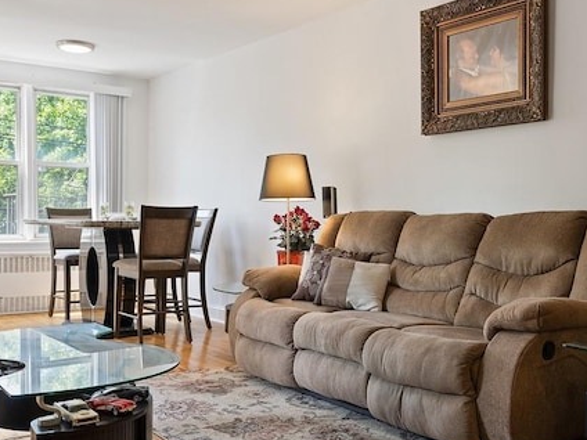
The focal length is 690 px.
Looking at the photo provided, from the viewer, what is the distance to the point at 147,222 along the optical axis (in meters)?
5.15

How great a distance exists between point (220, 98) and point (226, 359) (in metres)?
2.77

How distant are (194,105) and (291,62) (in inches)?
66.1

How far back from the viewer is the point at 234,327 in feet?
14.2

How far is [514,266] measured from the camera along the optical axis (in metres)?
3.36

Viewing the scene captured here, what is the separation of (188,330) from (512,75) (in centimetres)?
307

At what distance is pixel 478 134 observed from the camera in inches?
159

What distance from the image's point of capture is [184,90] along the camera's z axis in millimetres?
7138

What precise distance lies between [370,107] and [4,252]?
13.4 ft

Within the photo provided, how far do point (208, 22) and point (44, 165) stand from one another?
9.25ft

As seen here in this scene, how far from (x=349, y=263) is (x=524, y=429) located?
1626mm

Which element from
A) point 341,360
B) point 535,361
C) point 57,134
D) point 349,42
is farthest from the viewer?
point 57,134

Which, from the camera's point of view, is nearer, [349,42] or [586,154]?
[586,154]

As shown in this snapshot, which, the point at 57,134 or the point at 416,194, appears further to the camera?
the point at 57,134

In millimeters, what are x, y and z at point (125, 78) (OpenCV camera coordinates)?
(-1877, -1584, 7682)

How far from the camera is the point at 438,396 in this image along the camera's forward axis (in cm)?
288

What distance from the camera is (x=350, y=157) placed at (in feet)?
16.4

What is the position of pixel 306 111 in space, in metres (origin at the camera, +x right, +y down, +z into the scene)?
(0.11, -0.86, 5.45)

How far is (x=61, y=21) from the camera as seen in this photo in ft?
18.1

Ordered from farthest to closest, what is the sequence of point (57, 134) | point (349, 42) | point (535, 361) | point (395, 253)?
1. point (57, 134)
2. point (349, 42)
3. point (395, 253)
4. point (535, 361)

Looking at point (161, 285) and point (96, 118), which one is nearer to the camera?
point (161, 285)

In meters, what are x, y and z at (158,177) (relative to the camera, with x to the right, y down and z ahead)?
(-1.50, -0.47, 7.67)

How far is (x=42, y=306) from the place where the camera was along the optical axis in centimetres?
700
